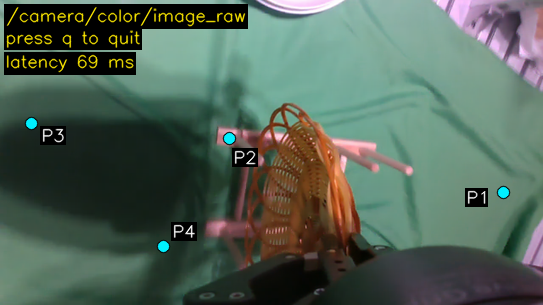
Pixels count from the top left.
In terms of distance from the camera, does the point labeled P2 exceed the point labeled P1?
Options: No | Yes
No
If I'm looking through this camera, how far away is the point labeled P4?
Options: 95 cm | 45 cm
45 cm
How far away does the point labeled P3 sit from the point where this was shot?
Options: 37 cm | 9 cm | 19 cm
37 cm
